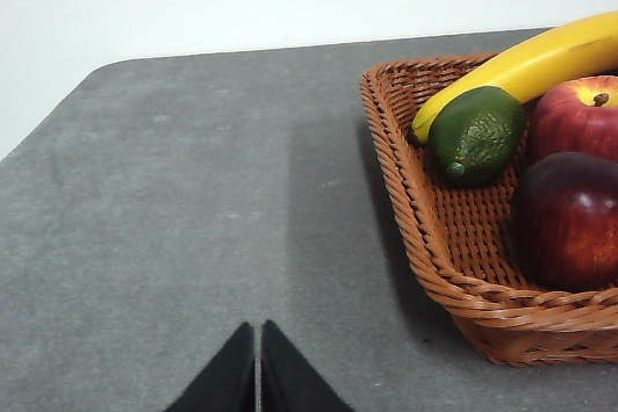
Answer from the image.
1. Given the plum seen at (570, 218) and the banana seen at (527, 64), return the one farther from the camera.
the banana
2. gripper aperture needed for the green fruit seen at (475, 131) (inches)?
2.1 inches
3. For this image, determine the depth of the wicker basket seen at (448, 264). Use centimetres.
22.1 centimetres
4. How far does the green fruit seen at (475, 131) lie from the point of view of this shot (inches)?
13.0 inches
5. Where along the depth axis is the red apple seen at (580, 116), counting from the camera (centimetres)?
29.9 centimetres
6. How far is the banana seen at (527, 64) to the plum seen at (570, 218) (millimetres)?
180 millimetres
